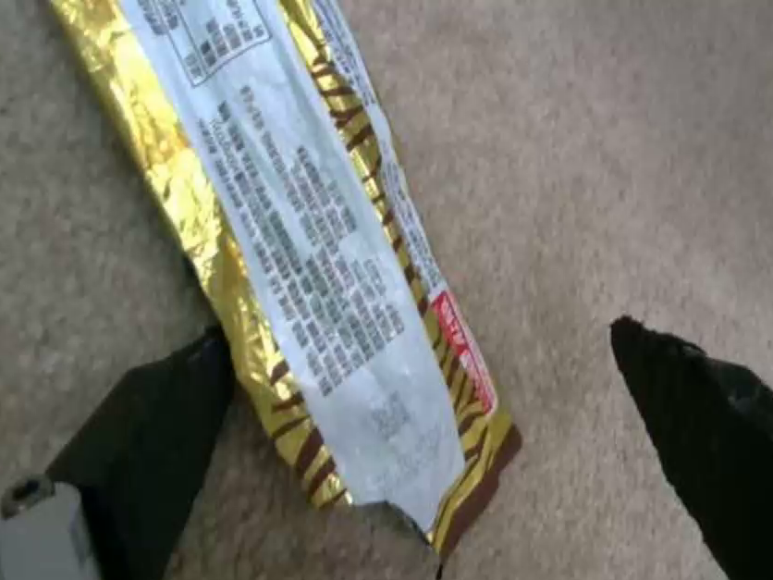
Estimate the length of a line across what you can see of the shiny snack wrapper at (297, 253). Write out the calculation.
Real size ≈ 5.9 cm
Endpoints: (209, 298), (409, 198)
Size in the image = √((409 − 209)² + (298 − 198)²) = 224 px
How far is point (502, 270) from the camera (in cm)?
15.2
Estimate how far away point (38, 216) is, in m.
0.096
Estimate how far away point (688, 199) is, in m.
0.215
